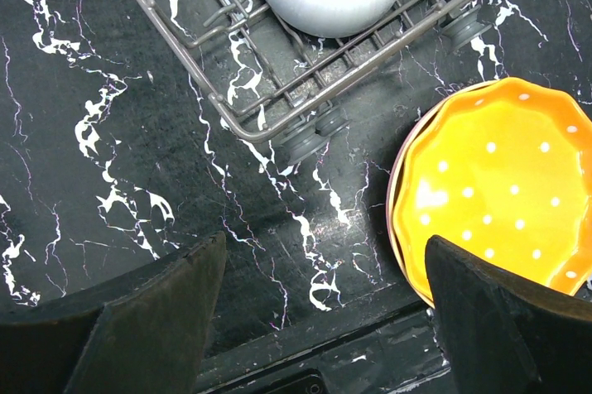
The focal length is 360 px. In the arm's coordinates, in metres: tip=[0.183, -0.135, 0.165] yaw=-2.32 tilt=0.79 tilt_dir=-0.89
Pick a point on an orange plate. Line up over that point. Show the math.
Orange plate: at (507, 189)
Where the gripper would land: (300, 201)
Error right in the picture ≈ 0.167 m
Error up in the picture ≈ 0.012 m
Picture right, in the arm's axes = (cos(yaw), sin(yaw)) = (cos(-2.32), sin(-2.32)) = (-0.681, -0.732)
Picture up, in the arm's axes = (-sin(yaw), cos(yaw)) = (0.732, -0.681)
Move = error right · picture right + error up · picture up = 0.167 · (-0.681, -0.732) + 0.012 · (0.732, -0.681) = (-0.105, -0.130) m
New position = tip + move = (0.183, -0.135) + (-0.105, -0.130) = (0.078, -0.265) m
Length of the move = √((-0.105)² + (-0.130)²) = 0.167 m
Lined up before moving (within 0.02 m)? 0.167 ≥ 0.02, so no
